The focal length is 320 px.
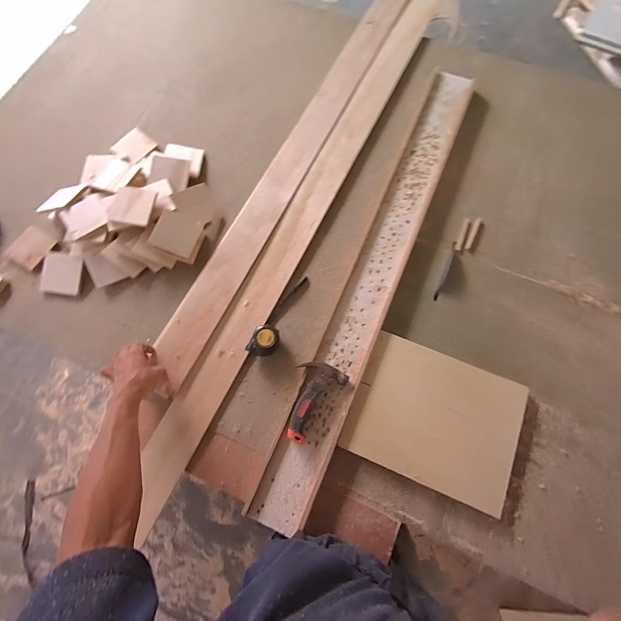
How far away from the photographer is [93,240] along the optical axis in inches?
28.30

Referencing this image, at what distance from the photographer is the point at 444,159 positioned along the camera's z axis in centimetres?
77.8

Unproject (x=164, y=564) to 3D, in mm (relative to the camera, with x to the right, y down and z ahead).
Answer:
(-553, 961, 1201)

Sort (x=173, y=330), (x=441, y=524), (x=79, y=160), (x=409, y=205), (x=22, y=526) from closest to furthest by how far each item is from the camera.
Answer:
(x=441, y=524)
(x=173, y=330)
(x=409, y=205)
(x=79, y=160)
(x=22, y=526)

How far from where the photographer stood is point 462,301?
70.6 cm

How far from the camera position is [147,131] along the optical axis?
833 mm

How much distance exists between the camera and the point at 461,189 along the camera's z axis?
78.6 cm

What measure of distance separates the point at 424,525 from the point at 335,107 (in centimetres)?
96.7

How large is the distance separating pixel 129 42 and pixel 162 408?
106.5cm

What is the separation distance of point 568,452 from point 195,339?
0.77 meters

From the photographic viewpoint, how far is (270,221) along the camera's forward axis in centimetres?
75.2

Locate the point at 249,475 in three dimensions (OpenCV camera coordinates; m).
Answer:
(-0.118, 0.318, 0.612)

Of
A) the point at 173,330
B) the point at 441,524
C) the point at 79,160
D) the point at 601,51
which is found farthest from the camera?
the point at 601,51

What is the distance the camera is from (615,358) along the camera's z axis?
645 millimetres

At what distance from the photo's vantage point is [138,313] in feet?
2.37

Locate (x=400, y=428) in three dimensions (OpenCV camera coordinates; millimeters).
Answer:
(178, 234, 630)

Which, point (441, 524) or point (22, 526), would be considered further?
point (22, 526)

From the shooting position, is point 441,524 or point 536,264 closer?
point 441,524

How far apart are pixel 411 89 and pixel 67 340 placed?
1061 mm

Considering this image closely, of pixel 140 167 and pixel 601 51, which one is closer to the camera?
pixel 140 167

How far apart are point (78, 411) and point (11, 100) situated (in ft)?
3.88

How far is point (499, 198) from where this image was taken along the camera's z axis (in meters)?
0.76

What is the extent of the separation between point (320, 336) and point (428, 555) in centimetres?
104.5
